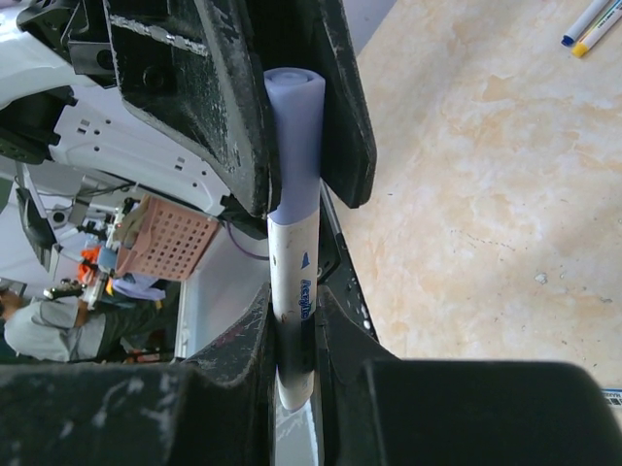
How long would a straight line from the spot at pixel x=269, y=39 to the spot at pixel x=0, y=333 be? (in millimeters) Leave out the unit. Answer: 3105
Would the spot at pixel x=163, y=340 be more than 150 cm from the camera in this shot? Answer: Yes
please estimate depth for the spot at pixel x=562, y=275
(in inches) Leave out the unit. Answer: 10.6
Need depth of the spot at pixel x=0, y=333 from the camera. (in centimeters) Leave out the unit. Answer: 239.9
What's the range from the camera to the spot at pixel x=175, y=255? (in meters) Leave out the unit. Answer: 0.966
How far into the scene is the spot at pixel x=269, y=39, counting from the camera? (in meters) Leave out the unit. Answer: 0.092
